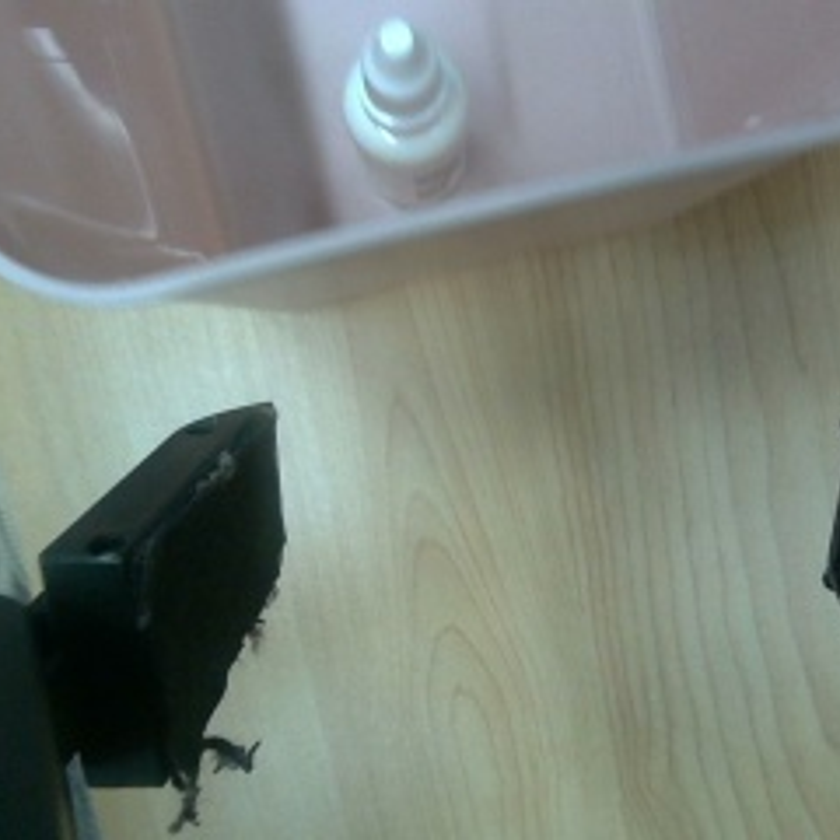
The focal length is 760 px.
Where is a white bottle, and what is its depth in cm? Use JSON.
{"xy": [404, 92], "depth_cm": 15.8}
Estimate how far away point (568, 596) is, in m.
0.247
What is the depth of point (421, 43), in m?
0.149
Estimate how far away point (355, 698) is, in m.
0.247
